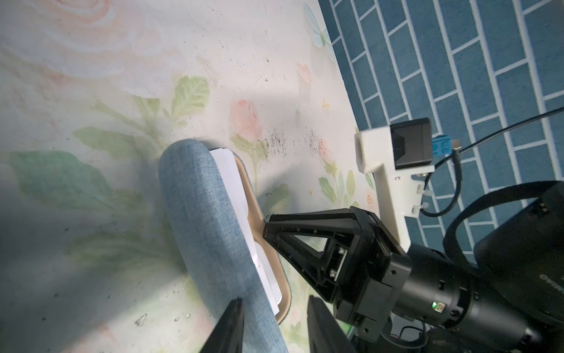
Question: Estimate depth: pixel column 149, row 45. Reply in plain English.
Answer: Approximately 17.0 centimeters.

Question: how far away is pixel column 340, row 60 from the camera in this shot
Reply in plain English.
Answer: 49.2 centimeters from the camera.

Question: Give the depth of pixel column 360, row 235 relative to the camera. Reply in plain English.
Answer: Around 15.1 centimeters.

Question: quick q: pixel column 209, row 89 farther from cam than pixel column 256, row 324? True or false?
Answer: True.

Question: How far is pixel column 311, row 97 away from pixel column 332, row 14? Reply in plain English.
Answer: I'd say 28.5 centimeters.

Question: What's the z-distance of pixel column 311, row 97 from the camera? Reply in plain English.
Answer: Roughly 34.0 centimeters.

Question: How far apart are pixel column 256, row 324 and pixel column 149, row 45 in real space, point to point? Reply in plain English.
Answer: It comes to 21.8 centimeters.

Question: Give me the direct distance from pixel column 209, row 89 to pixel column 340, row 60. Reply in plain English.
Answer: That's roughly 42.2 centimeters.

